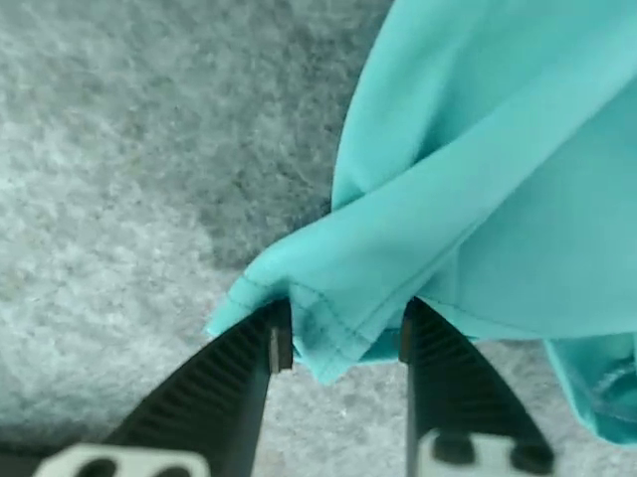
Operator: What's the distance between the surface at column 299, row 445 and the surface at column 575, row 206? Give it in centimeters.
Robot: 12 cm
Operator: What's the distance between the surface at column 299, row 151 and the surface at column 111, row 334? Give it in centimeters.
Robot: 8 cm
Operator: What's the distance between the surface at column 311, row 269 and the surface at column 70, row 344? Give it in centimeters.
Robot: 7 cm
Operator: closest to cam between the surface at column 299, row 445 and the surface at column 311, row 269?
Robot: the surface at column 311, row 269
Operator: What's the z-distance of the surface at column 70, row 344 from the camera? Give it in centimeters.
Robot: 13 cm
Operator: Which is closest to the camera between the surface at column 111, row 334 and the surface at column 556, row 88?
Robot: the surface at column 556, row 88
